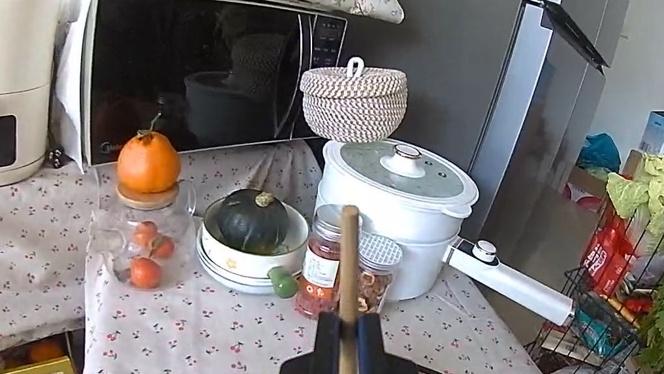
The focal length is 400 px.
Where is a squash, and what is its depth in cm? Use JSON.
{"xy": [251, 221], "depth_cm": 51.5}
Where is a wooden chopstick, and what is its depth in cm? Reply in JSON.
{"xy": [348, 218], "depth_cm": 13.8}
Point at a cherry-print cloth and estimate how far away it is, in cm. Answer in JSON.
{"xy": [174, 356], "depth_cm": 40.8}
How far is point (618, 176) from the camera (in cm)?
48.8
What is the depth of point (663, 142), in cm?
96.4
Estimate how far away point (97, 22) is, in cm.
38.3
